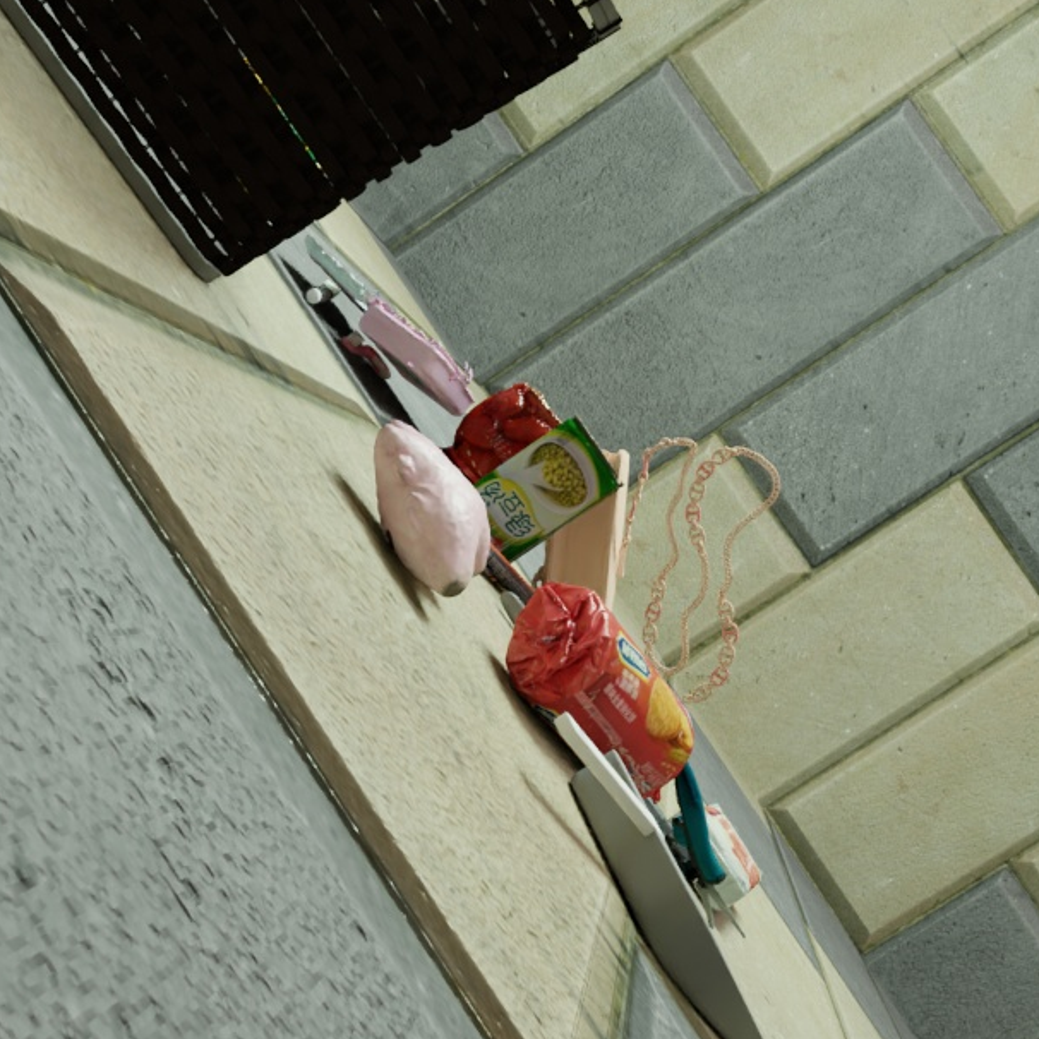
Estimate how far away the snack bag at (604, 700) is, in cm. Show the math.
Opposite edges: (517, 614), (691, 754)
Physical size ≈ 13.6 cm
Apparent size = sqrt((691 - 517)^2 + (754 - 614)^2) = 223 px
Focal length ≈ 1570 px
Depth = focal length * physical size / apparent size = 1570 * 13.6 / 223 = 95.7 cm
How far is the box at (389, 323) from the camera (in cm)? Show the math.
Opposite edges: (303, 240), (476, 402)
Physical size ≈ 19.4 cm
Apparent size = sqrt((476 - 303)^2 + (402 - 240)^2) = 237 px
Depth = focal length * physical size / apparent size = 1570 * 19.4 / 237 = 128.5 cm
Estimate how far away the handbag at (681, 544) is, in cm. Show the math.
Opposite edges: (778, 468), (646, 649)
Physical size ≈ 18.0 cm
Apparent size = sqrt((778 - 646)^2 + (649 - 468)^2) = 224 px
Depth = focal length * physical size / apparent size = 1570 * 18.0 / 224 = 126.2 cm
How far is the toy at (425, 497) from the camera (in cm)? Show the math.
Opposite edges: (373, 447), (483, 570)
Physical size ≈ 8.7 cm
Apparent size = sqrt((483 - 373)^2 + (570 - 447)^2) = 165 px
Depth = focal length * physical size / apparent size = 1570 * 8.7 / 165 = 82.8 cm
